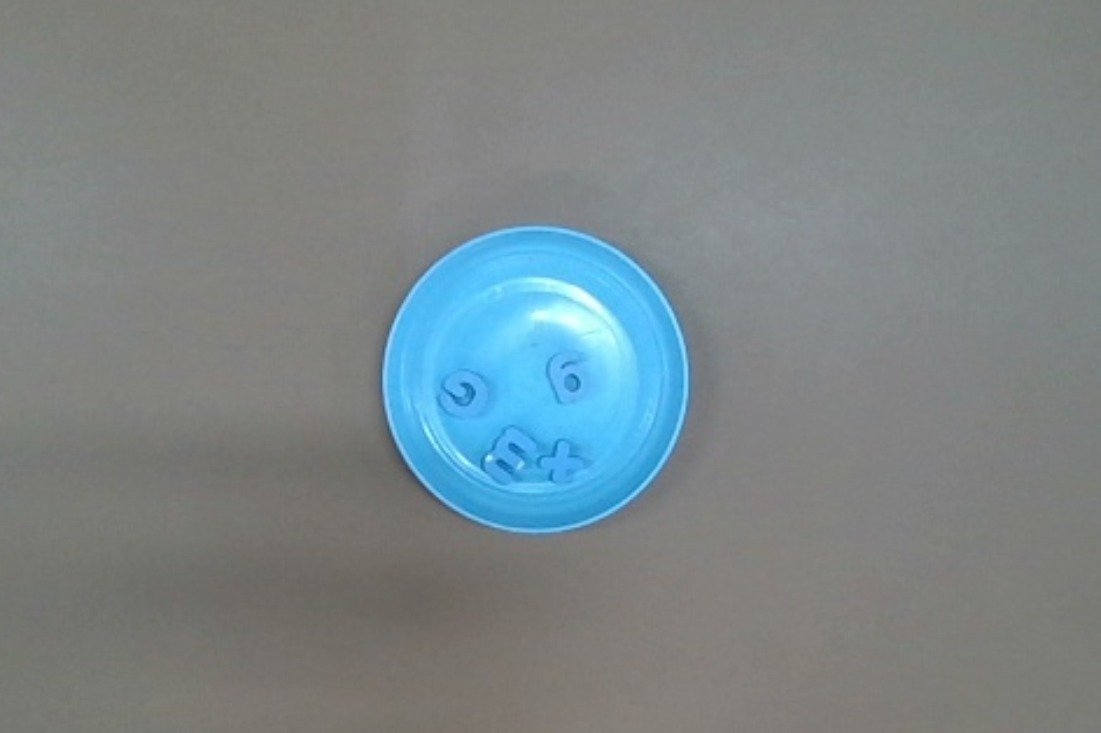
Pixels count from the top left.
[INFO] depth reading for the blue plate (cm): 60.1
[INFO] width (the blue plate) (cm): 19.7
